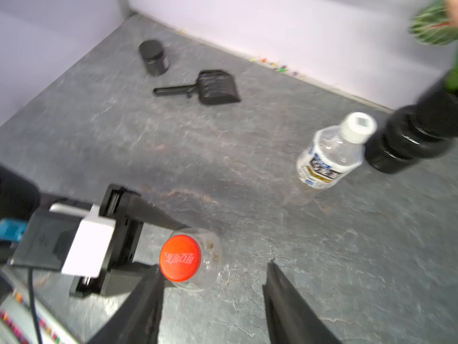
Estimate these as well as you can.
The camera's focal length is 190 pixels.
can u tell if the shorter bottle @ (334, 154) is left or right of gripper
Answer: right
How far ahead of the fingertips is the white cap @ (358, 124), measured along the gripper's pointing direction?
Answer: approximately 0.153m
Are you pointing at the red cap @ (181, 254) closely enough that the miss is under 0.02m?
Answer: no
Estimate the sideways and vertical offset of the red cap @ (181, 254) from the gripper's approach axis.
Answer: left by 0.025m, then down by 0.033m
